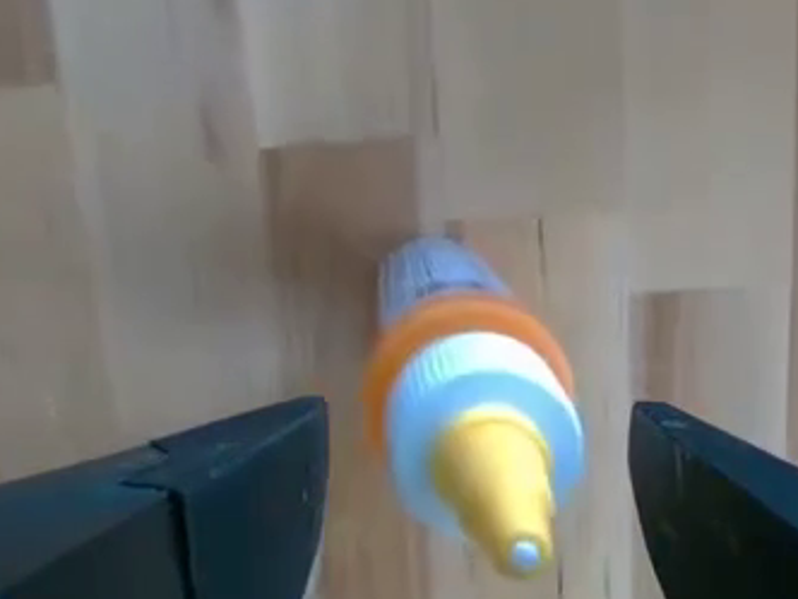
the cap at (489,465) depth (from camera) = 10 centimetres
